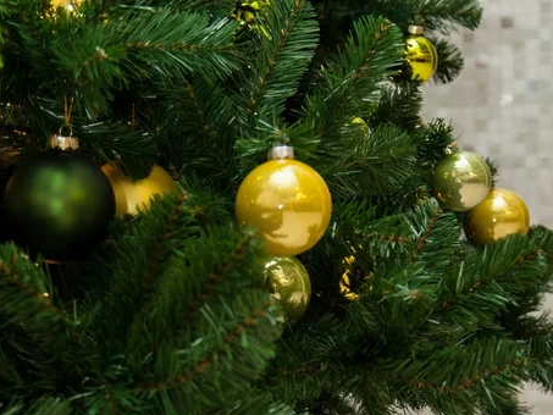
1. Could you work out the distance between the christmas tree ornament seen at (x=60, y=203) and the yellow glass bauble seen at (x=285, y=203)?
Straight line: 0.166 meters.
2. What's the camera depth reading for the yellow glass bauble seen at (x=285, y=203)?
1.059 meters or so.
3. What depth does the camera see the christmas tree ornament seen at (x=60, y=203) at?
It's 1.040 meters away.
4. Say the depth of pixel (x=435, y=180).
Depth: 1.442 meters.
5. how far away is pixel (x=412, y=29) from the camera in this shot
Maybe 1.537 meters.
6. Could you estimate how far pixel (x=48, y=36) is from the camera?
Approximately 1.019 meters.
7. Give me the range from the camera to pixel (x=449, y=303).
Somewhere near 1.125 meters.
